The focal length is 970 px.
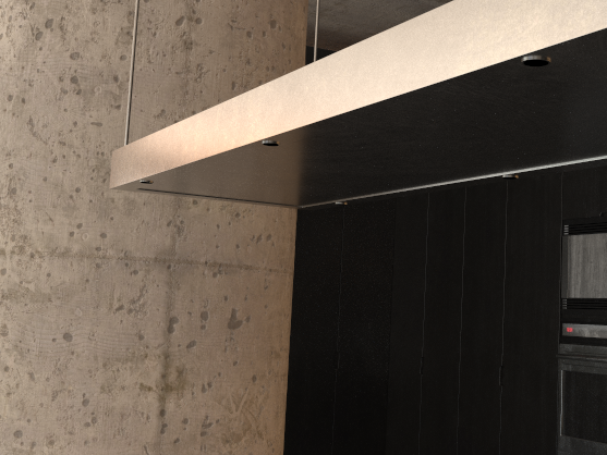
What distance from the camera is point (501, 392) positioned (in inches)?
193

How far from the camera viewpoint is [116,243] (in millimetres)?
2598

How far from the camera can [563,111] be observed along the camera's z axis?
1.21 metres

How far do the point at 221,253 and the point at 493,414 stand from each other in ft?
8.82

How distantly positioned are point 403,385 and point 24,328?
346cm

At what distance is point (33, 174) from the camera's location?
8.64 ft

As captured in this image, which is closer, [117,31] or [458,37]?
[458,37]

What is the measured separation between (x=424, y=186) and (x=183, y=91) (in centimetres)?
95

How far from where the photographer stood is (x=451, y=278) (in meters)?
5.37

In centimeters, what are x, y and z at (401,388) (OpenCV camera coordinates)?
(58, 95, 574)

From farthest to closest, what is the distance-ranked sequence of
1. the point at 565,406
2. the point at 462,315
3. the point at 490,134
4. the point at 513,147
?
the point at 462,315
the point at 565,406
the point at 513,147
the point at 490,134

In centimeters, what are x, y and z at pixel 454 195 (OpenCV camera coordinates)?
(86, -18, 541)

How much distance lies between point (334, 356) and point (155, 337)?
127 inches

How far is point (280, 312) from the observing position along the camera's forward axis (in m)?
2.94

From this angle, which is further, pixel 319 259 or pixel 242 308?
pixel 319 259

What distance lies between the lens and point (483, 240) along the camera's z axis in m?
5.14

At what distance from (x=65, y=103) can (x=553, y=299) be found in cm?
279

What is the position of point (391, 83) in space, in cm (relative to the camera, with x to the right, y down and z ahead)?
(11, -18, 118)

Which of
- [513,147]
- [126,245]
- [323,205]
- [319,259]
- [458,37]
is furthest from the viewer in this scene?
[319,259]

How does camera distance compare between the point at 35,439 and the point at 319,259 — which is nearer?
the point at 35,439

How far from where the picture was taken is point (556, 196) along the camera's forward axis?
15.2 feet

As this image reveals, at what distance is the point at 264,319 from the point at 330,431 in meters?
3.00

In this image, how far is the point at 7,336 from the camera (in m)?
2.61
